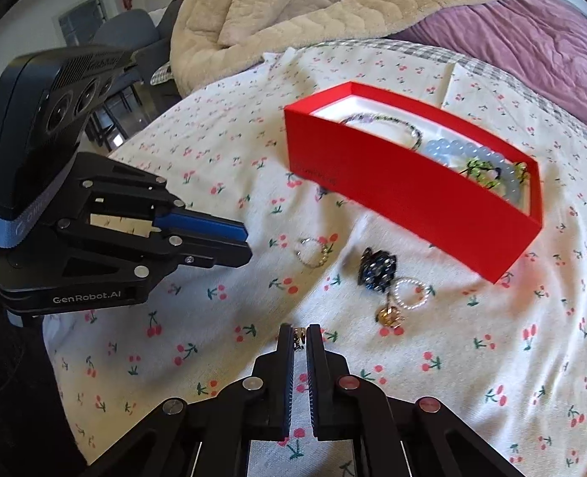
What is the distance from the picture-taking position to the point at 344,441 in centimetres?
9.0

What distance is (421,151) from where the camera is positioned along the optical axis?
15.6cm

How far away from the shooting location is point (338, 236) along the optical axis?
0.545ft

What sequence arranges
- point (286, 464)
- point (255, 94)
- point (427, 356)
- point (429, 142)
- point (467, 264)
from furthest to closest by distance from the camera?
1. point (255, 94)
2. point (429, 142)
3. point (467, 264)
4. point (427, 356)
5. point (286, 464)

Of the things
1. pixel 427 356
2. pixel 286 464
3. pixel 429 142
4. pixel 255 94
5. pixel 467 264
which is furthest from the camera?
pixel 255 94

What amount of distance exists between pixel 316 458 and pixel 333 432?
0.050 metres

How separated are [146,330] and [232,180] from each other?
0.139 metres

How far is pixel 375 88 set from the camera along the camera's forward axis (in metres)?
0.194

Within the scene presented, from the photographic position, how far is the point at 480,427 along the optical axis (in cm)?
7.7

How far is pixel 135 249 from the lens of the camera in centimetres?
10.4

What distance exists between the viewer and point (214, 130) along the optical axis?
11.80 inches

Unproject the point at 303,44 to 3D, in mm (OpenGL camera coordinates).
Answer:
(18, 422, -445)

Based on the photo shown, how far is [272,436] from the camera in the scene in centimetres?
5.9

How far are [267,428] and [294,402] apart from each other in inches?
2.16

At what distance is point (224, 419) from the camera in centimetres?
5.7

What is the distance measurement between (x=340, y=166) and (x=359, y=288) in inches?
3.19

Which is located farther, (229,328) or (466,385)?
(229,328)

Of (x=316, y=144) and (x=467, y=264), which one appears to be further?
(x=316, y=144)

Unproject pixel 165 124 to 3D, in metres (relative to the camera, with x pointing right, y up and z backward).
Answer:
(-0.228, 0.209, -0.393)

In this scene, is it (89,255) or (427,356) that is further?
(427,356)

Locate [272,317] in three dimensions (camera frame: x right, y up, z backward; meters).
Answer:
(-0.012, -0.044, -0.140)

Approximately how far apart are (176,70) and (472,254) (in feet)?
2.845

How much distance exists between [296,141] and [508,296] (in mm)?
179
